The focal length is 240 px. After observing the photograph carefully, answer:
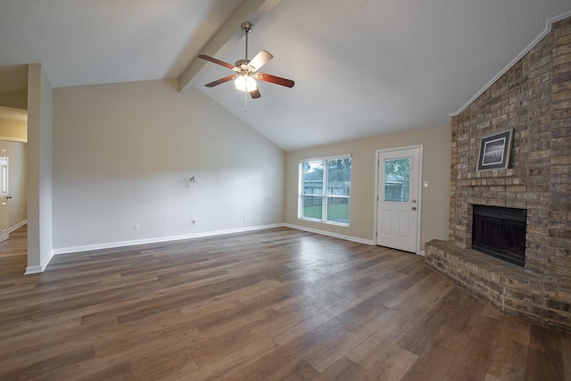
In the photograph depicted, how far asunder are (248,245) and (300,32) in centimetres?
384

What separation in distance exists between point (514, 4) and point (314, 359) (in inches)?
138

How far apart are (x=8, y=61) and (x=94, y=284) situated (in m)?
3.10

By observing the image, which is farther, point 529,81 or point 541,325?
point 529,81

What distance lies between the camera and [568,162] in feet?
7.13

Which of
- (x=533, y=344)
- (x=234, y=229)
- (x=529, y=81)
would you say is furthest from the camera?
(x=234, y=229)

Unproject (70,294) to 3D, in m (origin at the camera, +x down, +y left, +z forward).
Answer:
(1.19, 2.45, 2.72)

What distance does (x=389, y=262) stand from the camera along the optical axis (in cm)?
398

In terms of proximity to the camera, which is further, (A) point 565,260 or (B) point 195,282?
(B) point 195,282

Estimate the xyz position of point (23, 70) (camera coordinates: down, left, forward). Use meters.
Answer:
(-1.70, 3.70, 3.37)

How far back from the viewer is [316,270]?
3.58 m

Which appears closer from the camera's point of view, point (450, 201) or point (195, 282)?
point (195, 282)

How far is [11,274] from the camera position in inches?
127

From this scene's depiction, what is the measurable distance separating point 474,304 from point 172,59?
5.64m

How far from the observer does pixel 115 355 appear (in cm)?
177

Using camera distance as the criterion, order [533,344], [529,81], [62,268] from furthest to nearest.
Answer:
[62,268], [529,81], [533,344]

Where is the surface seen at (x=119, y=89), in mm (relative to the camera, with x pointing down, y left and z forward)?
(-1977, 3246, 4680)

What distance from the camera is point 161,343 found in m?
1.91

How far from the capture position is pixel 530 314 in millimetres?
2273

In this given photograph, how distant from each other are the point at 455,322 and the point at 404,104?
3.15 m

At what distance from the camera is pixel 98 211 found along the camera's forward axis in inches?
179

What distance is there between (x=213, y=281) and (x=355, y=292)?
181cm

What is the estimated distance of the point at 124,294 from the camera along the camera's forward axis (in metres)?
2.74
